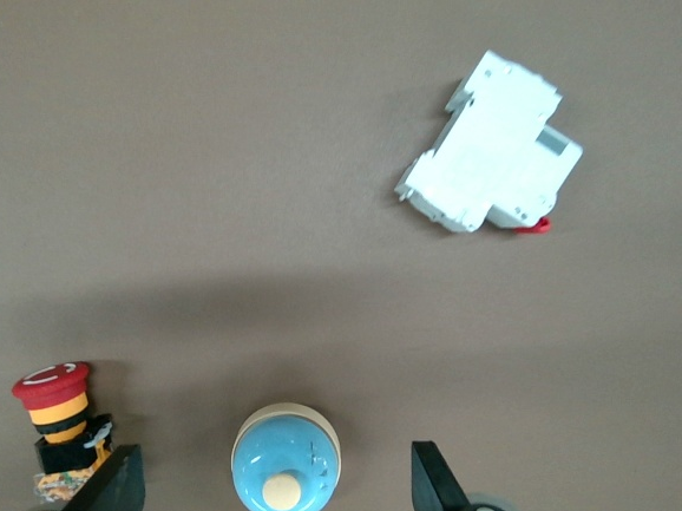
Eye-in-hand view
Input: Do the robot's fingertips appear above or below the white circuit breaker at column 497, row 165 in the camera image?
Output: Below.
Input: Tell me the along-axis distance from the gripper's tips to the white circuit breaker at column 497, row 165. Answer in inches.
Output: 2.7
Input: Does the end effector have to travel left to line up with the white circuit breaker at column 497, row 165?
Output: No.
